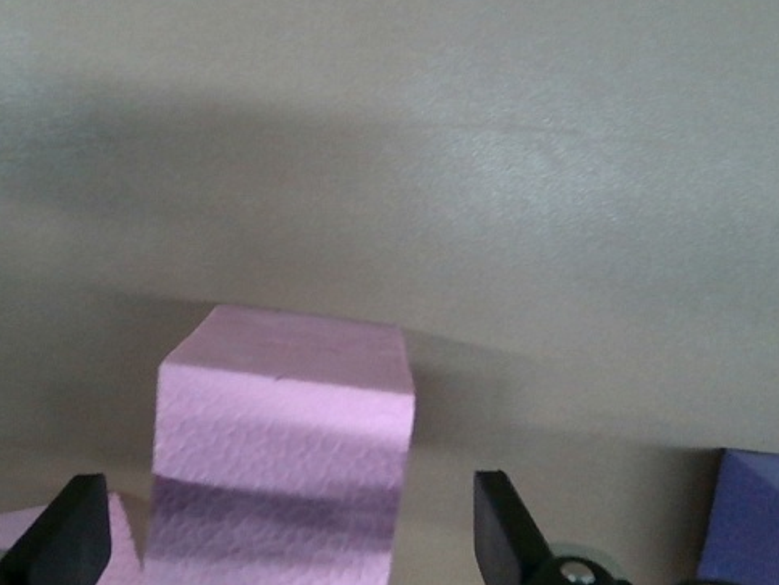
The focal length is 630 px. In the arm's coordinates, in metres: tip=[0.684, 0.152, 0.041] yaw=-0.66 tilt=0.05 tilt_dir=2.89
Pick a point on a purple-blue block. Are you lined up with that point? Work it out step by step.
Purple-blue block: at (774, 542)
Where the gripper would land: (292, 482)
Gap right in the picture ≈ 0.137 m
Gap up in the picture ≈ -0.027 m
Picture right, in the arm's axes = (cos(yaw), sin(yaw)) = (cos(-0.66), sin(-0.66)) = (0.790, -0.613)
Picture up, in the arm's axes = (-sin(yaw), cos(yaw)) = (0.613, 0.790)
Move = gap right · picture right + gap up · picture up = 0.137 · (0.790, -0.613) + (-0.027) · (0.613, 0.790) = (0.092, -0.105) m
New position = tip + move = (0.684, 0.152) + (0.092, -0.105) = (0.776, 0.047) m
Distance to move = √(0.092² + (-0.105)²) = 0.140 m
Lined up (within 0.02 m)? 0.140 ≥ 0.02, so no
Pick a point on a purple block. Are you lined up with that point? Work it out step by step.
Purple block: at (285, 418)
Where the gripper would land: (292, 482)
Gap right in the picture ≈ 0.001 m
Gap up in the picture ≈ 0.025 m
Picture right, in the arm's axes = (cos(yaw), sin(yaw)) = (cos(-0.66), sin(-0.66)) = (0.790, -0.613)
Picture up, in the arm's axes = (-sin(yaw), cos(yaw)) = (0.613, 0.790)
Move = gap right · picture right + gap up · picture up = 0.001 · (0.790, -0.613) + 0.025 · (0.613, 0.790) = (0.016, 0.019) m
New position = tip + move = (0.684, 0.152) + (0.016, 0.019) = (0.700, 0.171) m
Distance to move = √(0.016² + 0.019²) = 0.025 m
Lined up (within 0.02 m)? 0.025 ≥ 0.02, so no
